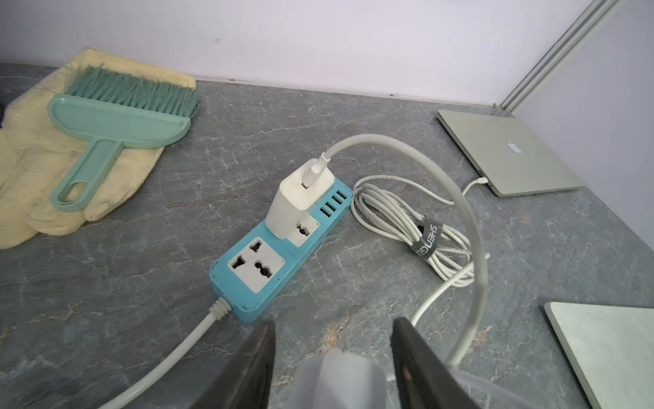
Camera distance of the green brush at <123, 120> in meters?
0.247 meters
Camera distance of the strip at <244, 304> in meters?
0.170 meters
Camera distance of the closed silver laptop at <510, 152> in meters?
0.480 meters
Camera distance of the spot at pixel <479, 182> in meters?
0.391 meters
